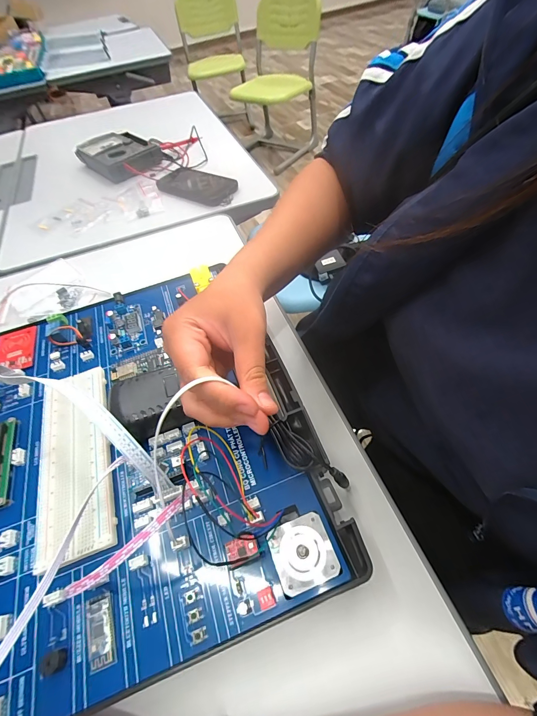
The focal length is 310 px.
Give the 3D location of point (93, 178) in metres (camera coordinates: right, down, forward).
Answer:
(-0.360, -0.371, 0.645)

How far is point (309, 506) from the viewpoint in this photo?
0.777 feet

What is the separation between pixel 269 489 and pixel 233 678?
0.405 feet

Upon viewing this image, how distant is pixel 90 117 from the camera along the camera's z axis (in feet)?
2.844

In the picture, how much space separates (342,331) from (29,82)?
1520 millimetres

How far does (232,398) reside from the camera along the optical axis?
0.180m

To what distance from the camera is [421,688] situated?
0.203m

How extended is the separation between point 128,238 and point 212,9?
2088 millimetres

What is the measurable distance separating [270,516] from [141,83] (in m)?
1.649

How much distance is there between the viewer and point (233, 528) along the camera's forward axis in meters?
0.231

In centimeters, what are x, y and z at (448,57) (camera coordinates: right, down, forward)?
(10.8, -18.0, 18.7)

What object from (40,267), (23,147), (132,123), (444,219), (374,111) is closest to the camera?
(444,219)

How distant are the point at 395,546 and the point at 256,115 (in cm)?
254.6

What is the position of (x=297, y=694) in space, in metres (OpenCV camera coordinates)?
(0.019, 0.223, 0.207)

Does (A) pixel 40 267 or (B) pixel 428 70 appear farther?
(A) pixel 40 267

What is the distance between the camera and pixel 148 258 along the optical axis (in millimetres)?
544

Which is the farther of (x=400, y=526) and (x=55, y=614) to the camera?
(x=400, y=526)

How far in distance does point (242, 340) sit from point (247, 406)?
0.051 meters

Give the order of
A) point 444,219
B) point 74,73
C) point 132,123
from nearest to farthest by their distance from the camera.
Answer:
1. point 444,219
2. point 132,123
3. point 74,73

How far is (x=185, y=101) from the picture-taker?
0.929 metres

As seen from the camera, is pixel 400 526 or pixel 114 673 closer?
pixel 114 673

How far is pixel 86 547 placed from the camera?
222 mm

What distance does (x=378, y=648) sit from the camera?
21.6 centimetres
